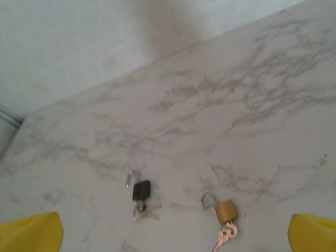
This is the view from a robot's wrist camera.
<question>Operator question: is the gold padlock at [226, 211] to the gripper's left in this view?</question>
<answer>No</answer>
<question>Operator question: is the black padlock at [141, 189] to the gripper's left in this view?</question>
<answer>Yes</answer>
